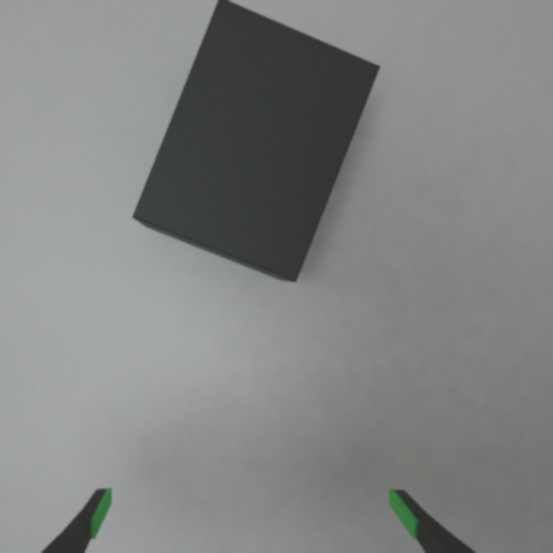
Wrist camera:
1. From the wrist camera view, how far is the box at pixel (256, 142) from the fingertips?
110 millimetres
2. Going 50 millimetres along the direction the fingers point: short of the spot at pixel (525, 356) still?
nope
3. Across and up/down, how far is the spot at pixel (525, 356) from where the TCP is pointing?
right by 110 millimetres, up by 37 millimetres
